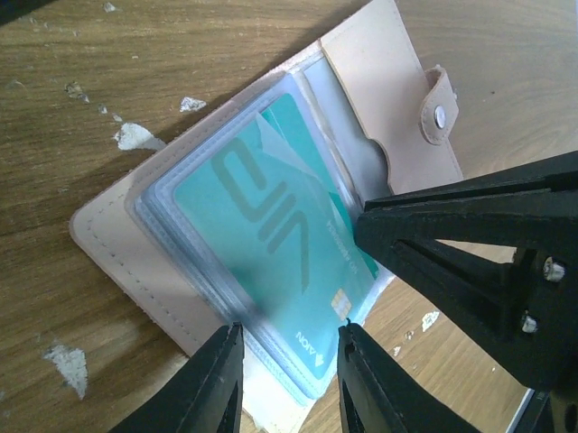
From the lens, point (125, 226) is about 3 inches away.
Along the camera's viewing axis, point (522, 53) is 11 inches out.
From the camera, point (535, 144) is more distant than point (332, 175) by 7 inches.
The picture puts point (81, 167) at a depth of 3 inches.
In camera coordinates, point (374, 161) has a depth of 6 inches.
